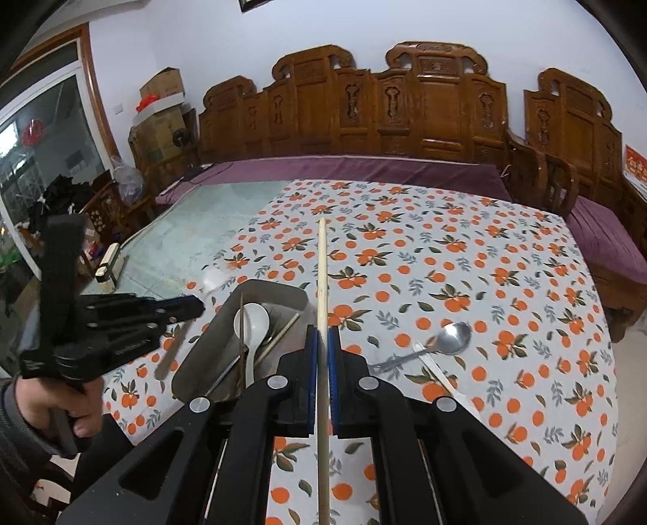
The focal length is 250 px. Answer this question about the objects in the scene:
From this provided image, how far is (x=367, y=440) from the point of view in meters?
0.226

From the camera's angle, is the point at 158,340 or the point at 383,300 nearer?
the point at 158,340

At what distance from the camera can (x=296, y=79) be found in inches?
44.81

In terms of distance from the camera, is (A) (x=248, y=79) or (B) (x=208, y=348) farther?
(A) (x=248, y=79)

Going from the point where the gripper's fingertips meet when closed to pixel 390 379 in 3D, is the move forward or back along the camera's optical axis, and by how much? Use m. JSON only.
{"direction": "forward", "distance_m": 0.147}

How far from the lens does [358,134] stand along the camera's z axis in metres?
1.175

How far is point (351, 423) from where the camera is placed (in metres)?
0.065

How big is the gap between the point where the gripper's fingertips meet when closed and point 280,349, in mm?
222

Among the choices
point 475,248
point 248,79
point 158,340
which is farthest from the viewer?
point 248,79

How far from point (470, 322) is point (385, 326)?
128mm

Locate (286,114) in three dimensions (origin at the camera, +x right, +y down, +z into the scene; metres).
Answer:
(-0.218, -0.970, 1.287)

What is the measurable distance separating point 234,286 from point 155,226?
1.951 feet

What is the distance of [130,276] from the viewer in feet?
1.840

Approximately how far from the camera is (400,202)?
568 millimetres

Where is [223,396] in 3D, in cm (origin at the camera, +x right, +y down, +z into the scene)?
(-13.4, 16.7, 28.7)

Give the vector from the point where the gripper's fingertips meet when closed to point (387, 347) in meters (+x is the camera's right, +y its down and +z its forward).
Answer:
(0.084, 0.061, 0.180)

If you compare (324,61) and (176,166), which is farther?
(176,166)

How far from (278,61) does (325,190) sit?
3.808ft

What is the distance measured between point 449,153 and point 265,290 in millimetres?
1133

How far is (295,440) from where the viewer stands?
23.7 centimetres

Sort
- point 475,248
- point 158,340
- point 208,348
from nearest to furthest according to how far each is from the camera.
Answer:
point 158,340, point 208,348, point 475,248

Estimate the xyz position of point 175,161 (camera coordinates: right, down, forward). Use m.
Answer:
(-1.136, -0.865, 1.547)

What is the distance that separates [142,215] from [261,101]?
3.963 feet

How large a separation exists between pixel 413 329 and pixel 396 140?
111.5cm

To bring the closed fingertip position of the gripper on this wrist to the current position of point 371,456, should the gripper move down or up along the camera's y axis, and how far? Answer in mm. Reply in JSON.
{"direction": "down", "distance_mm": 161}

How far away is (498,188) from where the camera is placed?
78.3 cm

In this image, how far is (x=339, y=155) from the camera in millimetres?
1250
